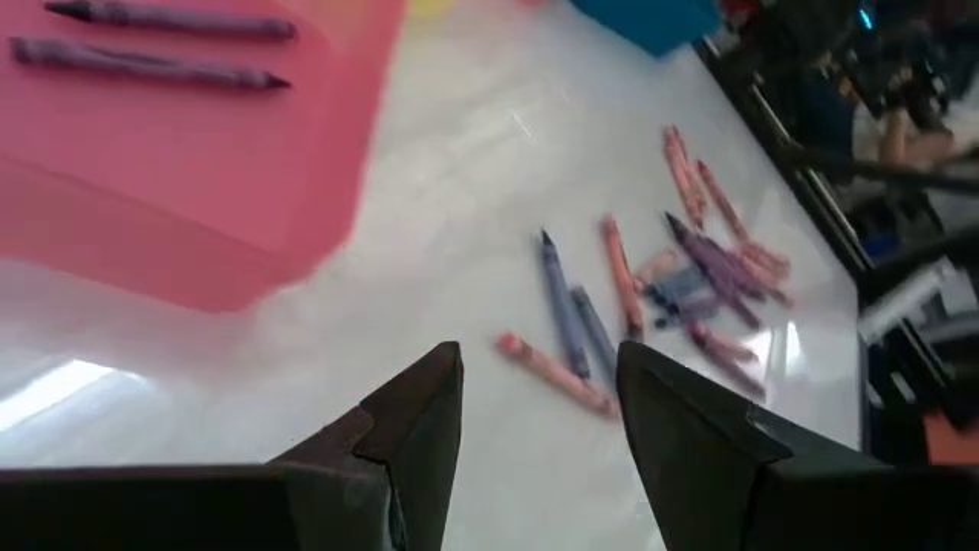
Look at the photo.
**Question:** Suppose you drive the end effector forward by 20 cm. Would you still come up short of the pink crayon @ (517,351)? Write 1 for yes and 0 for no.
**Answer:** 0

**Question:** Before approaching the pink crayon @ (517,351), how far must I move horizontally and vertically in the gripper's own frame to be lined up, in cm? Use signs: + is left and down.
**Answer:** (-0.2, 6.7)

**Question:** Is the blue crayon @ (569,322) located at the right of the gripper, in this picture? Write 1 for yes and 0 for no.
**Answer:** 1

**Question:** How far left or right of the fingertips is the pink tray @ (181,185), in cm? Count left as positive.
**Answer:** 12.9

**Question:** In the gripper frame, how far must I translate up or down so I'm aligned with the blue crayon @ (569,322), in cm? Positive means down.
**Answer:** 6.7

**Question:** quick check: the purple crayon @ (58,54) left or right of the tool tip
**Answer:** left

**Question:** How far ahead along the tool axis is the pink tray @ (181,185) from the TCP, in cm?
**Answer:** 9.0

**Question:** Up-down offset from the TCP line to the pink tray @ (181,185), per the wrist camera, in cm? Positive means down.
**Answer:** -2.5

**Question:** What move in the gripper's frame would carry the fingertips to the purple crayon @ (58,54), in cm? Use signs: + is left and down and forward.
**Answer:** (16.1, -7.1, 8.9)

